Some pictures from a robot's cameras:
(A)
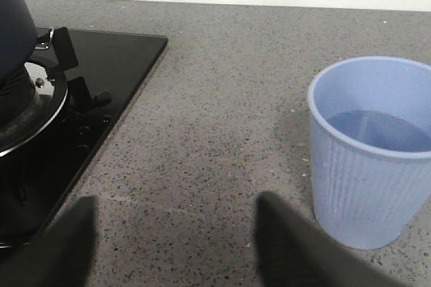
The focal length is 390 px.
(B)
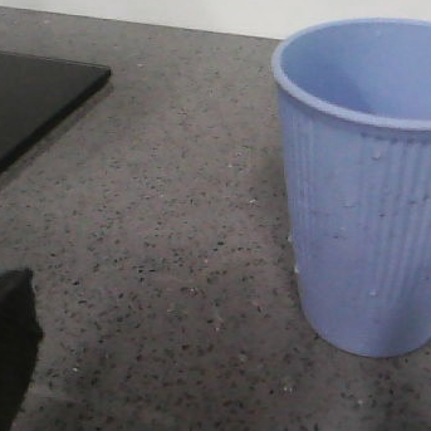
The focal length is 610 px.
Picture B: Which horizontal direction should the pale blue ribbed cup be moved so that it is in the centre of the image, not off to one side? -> Left.
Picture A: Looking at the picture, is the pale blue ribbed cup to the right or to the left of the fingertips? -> Right.
